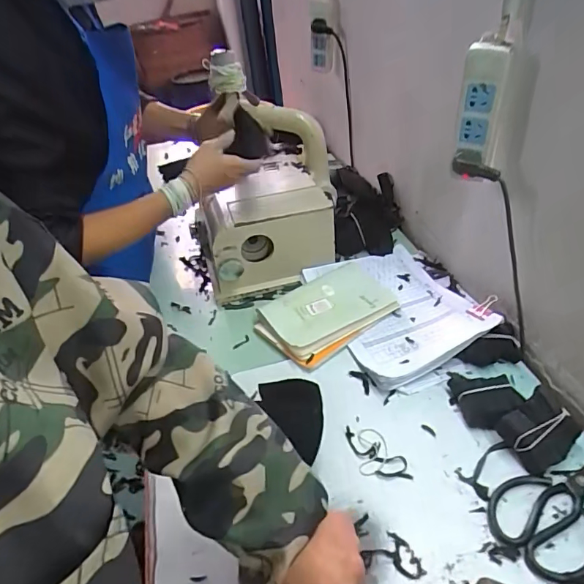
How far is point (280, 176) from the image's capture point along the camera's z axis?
0.966 meters

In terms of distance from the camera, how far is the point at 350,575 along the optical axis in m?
0.368

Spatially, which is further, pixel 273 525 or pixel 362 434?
pixel 362 434

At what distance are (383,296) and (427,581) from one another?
16.79 inches

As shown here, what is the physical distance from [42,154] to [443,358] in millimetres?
626

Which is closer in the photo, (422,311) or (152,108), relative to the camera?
(422,311)

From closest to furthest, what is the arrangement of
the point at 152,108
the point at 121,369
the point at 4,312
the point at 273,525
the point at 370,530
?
the point at 4,312 → the point at 121,369 → the point at 273,525 → the point at 370,530 → the point at 152,108

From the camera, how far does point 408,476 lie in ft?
1.793

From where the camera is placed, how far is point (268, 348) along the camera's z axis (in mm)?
742

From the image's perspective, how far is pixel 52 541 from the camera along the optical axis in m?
0.201

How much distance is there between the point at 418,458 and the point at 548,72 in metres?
0.489

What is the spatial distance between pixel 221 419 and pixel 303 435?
0.270 meters

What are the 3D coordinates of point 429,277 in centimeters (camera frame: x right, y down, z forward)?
(25.5, -2.6, 84.2)

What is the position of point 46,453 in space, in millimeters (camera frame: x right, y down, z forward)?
(-106, 70, 197)

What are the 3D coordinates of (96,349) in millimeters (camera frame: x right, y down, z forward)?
(-128, 38, 300)

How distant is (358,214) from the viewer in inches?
41.51

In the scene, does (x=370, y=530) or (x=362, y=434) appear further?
(x=362, y=434)

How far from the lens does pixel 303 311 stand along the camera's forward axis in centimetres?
76.7

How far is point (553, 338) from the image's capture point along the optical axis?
0.642m

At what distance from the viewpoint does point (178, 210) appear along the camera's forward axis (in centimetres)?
70.4

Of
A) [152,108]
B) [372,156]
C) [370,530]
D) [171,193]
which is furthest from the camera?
[372,156]

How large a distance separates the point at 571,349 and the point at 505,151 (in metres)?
0.281
